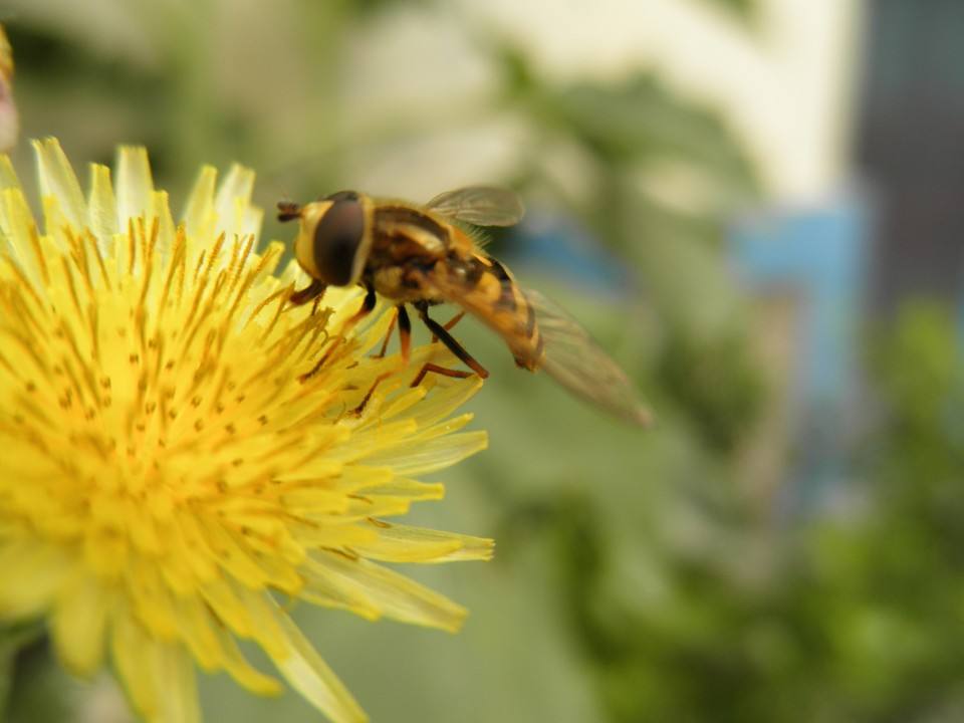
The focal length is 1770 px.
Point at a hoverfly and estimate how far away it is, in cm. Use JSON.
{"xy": [450, 276], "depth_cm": 5.2}
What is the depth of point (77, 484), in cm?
4.7
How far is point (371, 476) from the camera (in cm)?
4.8
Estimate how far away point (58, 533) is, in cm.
4.5
